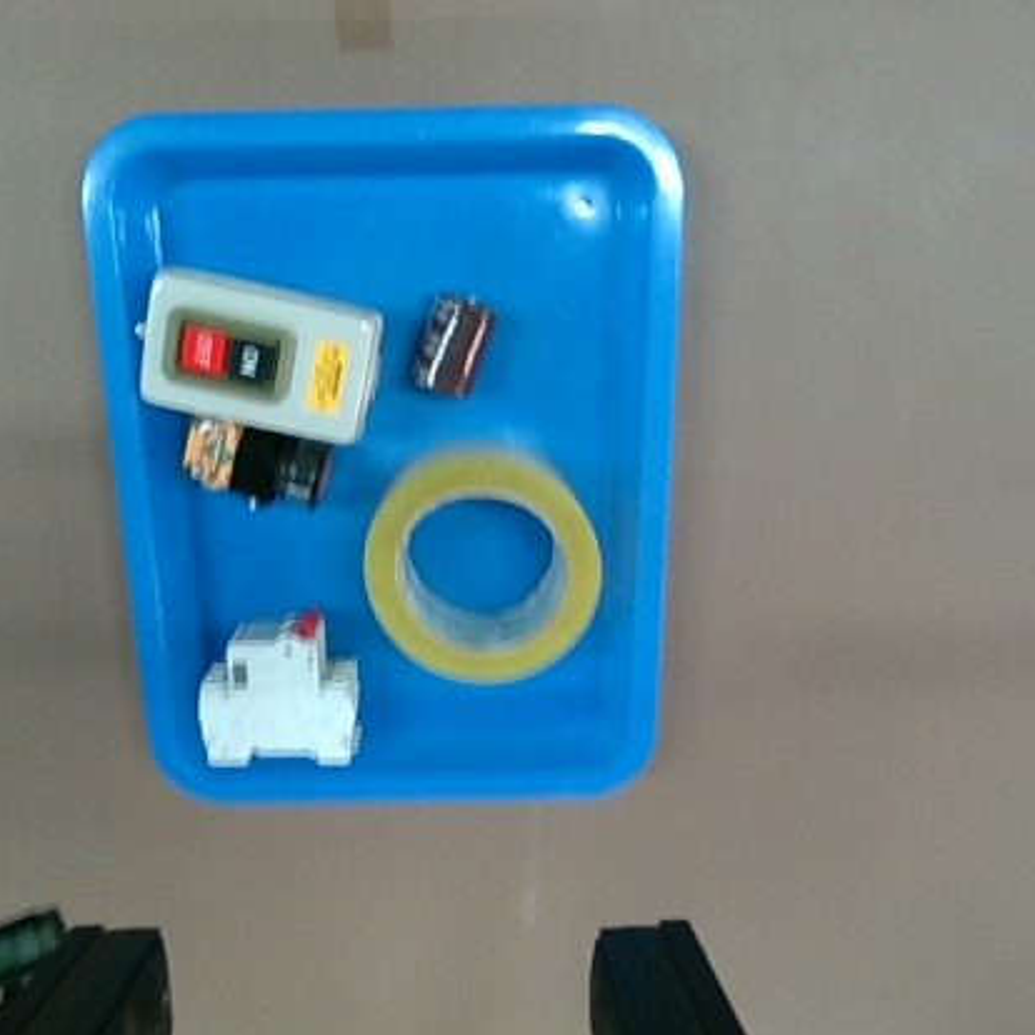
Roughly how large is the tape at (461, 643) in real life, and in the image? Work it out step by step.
Physical size ≈ 11.6 cm
Edge pixels: (483, 446), (483, 681)
Apparent size = 681 − 446 = 235 px
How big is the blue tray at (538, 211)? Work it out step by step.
Physical size ≈ 33.1 cm
Edge pixels: (381, 110), (391, 797)
Apparent size = √((391 − 381)² + (797 − 110)²) = 687 px
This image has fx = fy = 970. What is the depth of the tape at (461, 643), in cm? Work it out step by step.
Distance = focal length × physical size ÷ apparent size = 970 × 11.6 ÷ 235 = 47.9 cm
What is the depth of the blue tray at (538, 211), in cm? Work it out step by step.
Distance = focal length × physical size ÷ apparent size = 970 × 33.1 ÷ 687 = 46.7 cm
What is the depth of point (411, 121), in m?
0.41
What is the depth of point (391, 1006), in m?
0.60
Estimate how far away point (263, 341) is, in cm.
41.6
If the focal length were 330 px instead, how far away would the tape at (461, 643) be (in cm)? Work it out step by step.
Distance = focal length × physical size ÷ apparent size = 330 × 11.6 ÷ 235 = 16.3 cm
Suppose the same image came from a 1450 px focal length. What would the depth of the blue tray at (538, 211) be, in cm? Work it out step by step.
Distance = focal length × physical size ÷ apparent size = 1450 × 33.1 ÷ 687 = 69.9 cm
